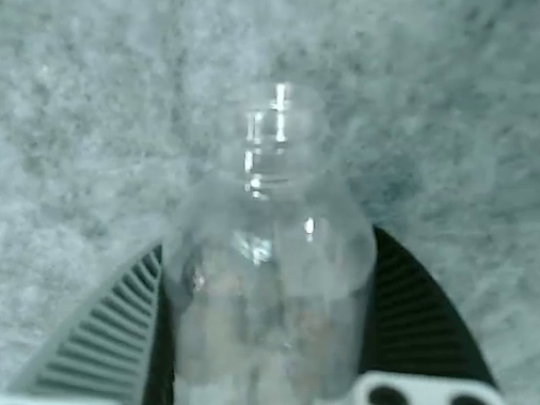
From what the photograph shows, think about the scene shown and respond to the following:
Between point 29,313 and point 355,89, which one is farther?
point 29,313

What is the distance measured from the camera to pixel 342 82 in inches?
4.13

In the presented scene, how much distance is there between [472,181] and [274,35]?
0.056m

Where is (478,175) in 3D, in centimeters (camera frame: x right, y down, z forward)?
(4.7, -0.6, 11.2)

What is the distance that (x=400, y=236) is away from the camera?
0.123m

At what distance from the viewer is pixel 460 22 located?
0.315ft

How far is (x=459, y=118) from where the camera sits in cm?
10.6

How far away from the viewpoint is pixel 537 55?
0.319 feet

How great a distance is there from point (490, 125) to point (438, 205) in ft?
0.073

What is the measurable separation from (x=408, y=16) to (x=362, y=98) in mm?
19

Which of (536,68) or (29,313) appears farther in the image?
(29,313)

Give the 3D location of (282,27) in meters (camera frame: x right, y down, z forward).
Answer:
(0.003, -0.037, 0.100)

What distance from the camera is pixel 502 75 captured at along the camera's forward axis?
0.328 feet

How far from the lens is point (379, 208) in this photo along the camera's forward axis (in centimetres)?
12.0

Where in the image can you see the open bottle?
(267, 283)

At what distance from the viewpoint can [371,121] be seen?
108mm

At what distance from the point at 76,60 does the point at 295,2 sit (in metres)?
0.050
